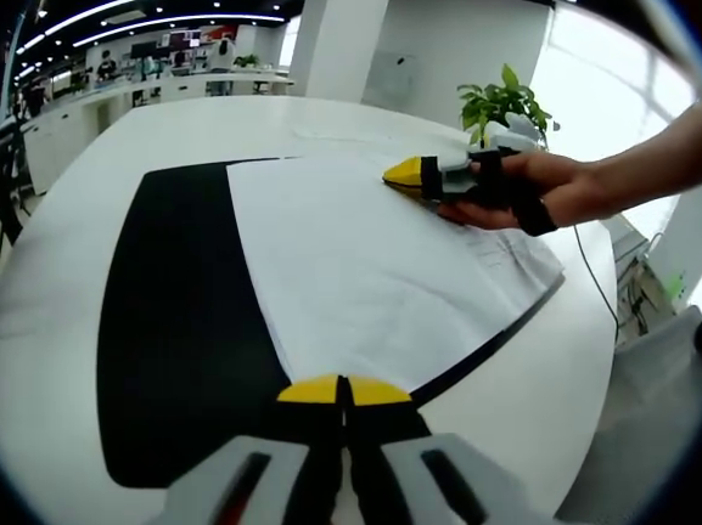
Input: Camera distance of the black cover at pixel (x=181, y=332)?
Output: roughly 11.8 cm
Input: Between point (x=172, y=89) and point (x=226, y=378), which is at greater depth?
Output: point (x=172, y=89)
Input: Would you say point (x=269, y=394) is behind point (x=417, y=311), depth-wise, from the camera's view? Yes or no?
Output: no
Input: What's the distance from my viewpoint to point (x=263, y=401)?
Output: roughly 10.6 cm
